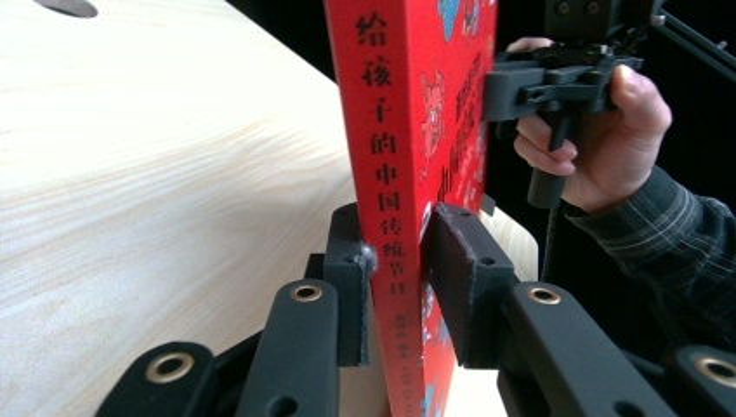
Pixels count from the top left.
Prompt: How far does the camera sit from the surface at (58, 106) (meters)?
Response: 0.244 meters

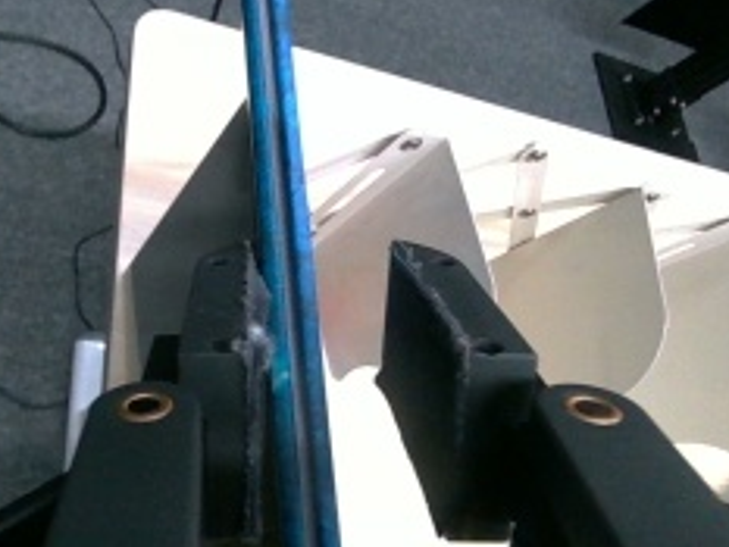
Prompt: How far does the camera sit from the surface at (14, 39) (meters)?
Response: 1.026 meters

